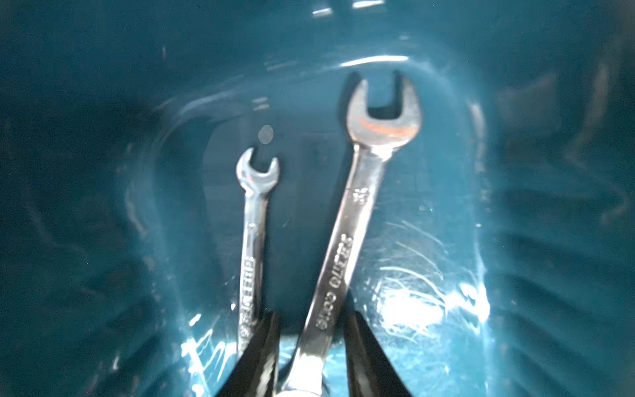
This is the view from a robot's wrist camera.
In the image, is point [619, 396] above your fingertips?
No.
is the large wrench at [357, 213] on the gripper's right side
yes
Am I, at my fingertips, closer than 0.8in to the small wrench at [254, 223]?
no
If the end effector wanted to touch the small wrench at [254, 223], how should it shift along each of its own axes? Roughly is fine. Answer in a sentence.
Measured from the fingertips in the tool frame, the small wrench at [254, 223] lies 2cm left, 4cm up and 1cm forward.
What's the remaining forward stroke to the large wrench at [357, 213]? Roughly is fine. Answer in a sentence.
Looking down the gripper's axis, the fingertips are behind the large wrench at [357, 213] by 1cm.
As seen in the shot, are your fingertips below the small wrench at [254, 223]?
Yes.
